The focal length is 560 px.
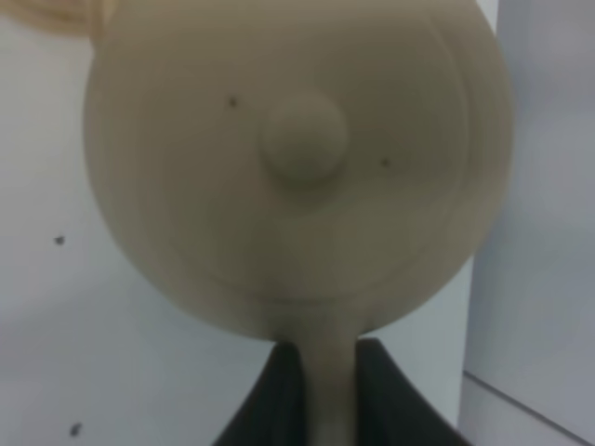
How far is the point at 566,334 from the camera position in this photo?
323mm

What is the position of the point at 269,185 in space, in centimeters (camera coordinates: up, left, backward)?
(1.1, 0.7, -14.4)

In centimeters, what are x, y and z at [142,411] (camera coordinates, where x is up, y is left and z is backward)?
(-7.3, 6.0, -22.2)

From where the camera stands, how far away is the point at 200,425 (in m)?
0.240

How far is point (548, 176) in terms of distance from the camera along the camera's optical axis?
1.065ft

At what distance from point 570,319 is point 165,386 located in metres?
0.228

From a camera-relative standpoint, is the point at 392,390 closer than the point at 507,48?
Yes

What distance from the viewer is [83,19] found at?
0.180 metres

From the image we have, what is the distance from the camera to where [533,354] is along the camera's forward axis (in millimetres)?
342

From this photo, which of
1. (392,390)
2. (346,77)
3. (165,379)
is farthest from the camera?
(165,379)

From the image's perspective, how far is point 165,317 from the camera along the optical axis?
0.220 meters

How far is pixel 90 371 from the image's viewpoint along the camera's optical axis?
0.678ft

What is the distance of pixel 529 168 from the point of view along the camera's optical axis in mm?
334

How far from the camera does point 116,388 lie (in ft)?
0.703

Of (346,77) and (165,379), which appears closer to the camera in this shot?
(346,77)

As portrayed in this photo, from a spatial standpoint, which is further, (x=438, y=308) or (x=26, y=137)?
(x=438, y=308)

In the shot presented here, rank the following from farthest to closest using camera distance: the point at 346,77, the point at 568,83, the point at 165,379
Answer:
1. the point at 568,83
2. the point at 165,379
3. the point at 346,77

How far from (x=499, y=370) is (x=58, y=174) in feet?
0.964

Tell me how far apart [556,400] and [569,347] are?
0.113ft

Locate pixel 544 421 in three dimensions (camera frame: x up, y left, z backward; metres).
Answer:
(-0.116, -0.149, -0.338)

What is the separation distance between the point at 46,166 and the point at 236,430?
0.437ft

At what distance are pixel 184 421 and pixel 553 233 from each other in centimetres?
22.8
